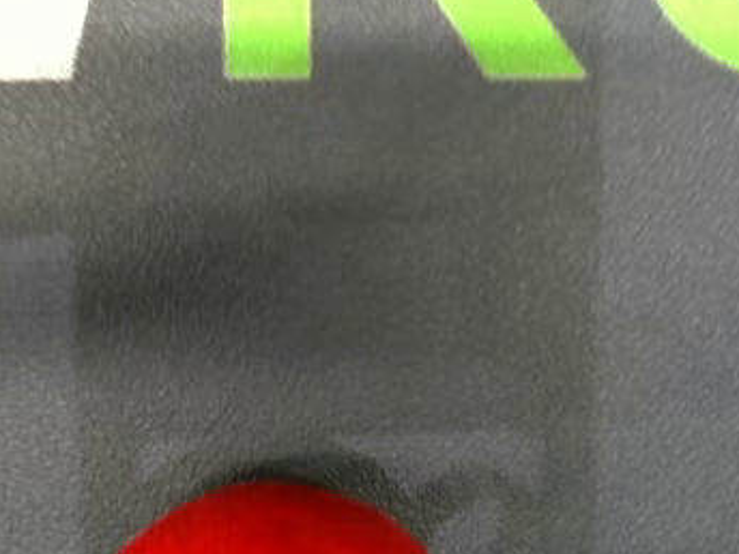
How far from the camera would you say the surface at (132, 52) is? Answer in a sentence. The depth of the surface at (132, 52) is 3.0 inches.
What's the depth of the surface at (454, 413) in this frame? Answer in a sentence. Seen from the camera, the surface at (454, 413) lies at a depth of 3.3 inches.
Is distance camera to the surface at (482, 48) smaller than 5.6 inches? Yes
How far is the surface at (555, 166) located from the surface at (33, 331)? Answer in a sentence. distance from the surface at (555, 166) to the surface at (33, 331) is roughly 2.3 inches
